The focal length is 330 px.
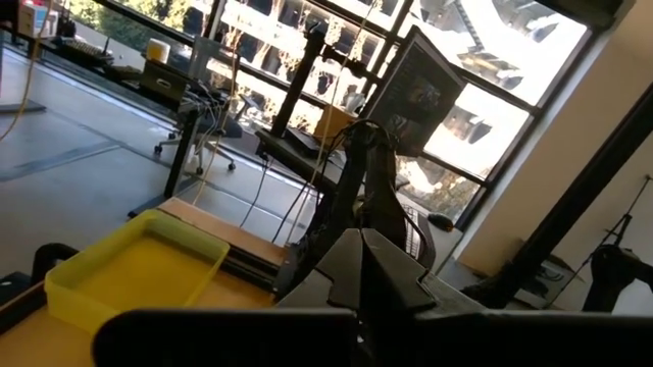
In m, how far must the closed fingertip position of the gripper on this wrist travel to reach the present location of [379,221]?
0.394

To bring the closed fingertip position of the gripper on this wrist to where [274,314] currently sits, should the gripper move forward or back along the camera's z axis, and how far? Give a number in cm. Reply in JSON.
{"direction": "back", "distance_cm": 7.4}

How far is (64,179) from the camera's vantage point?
6.745ft

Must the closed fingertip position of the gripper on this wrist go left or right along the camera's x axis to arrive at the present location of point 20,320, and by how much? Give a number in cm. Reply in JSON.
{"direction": "left", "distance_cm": 44.1}

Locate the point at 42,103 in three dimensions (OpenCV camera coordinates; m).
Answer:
(-2.456, -0.713, 2.794)

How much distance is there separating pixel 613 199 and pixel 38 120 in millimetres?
4759

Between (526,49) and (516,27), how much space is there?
0.707 ft

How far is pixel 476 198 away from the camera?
3.362 meters

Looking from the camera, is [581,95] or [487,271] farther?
[487,271]

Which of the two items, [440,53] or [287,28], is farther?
[287,28]

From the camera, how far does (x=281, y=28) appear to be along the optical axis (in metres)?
3.097

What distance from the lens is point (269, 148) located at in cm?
123.9

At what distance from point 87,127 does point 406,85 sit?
9.499ft

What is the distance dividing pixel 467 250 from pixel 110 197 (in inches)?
120.05

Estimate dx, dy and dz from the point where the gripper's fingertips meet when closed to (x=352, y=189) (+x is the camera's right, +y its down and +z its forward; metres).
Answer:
(0.037, -0.014, 0.568)

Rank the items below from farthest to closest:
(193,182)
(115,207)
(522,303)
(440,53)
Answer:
(522,303), (193,182), (115,207), (440,53)

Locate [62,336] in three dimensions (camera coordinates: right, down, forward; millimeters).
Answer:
(-377, 213, 462)

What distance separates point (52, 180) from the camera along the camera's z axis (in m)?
1.997

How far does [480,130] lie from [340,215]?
9.662 feet

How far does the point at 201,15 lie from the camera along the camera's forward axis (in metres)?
3.129

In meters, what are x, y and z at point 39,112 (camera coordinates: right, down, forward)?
(-2.352, -0.601, 2.647)

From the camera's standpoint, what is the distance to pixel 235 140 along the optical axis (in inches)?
132.13

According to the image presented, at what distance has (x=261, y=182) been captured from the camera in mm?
3013

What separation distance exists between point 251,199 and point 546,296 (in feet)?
9.089

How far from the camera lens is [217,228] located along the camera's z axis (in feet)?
2.721

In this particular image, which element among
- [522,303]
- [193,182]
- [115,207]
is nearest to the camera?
[115,207]
